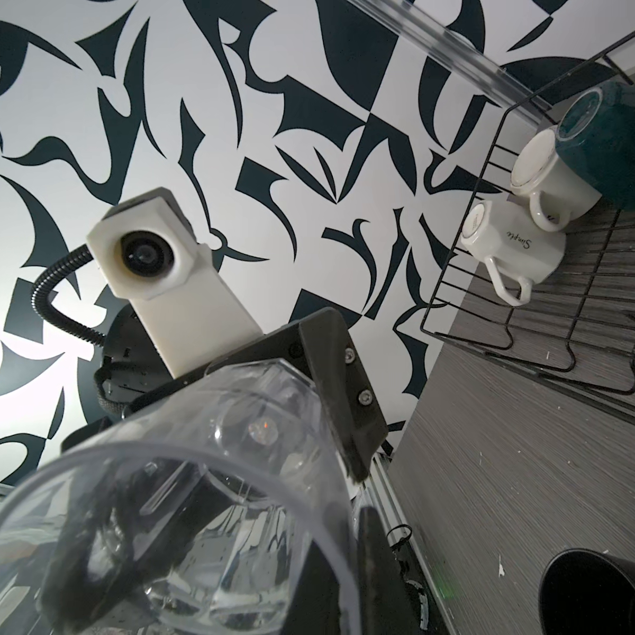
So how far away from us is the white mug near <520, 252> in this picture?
0.436 m.

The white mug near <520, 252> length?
0.122 m.

